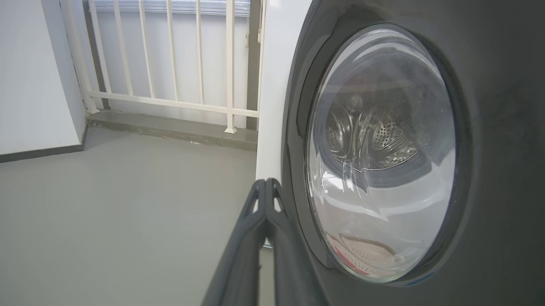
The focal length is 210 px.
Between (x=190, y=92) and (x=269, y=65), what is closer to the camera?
(x=269, y=65)

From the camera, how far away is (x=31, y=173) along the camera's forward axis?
0.979m

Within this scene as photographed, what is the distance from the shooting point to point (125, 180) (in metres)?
0.985

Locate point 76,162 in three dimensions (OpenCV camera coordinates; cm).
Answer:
(-101.6, 7.6, 109.1)

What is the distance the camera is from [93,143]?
129.0 centimetres

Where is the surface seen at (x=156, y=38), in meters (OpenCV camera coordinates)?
(-0.676, -0.647, 1.249)

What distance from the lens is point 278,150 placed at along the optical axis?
522 millimetres

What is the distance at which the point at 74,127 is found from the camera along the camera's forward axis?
3.670 feet

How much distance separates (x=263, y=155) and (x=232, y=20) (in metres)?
0.882

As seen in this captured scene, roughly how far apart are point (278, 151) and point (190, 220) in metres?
0.489

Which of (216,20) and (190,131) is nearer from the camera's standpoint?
(216,20)

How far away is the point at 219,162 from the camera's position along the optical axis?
1199 millimetres

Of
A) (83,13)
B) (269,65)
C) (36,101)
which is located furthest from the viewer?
(83,13)

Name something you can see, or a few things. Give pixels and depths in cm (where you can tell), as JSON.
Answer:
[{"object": "white wall", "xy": [30, 85]}, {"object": "white railing", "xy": [170, 55], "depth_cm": 126.0}]

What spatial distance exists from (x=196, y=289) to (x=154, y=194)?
1.606 feet

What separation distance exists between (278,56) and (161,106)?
1344mm

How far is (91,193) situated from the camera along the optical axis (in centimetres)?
88.5

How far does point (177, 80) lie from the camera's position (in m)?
1.338
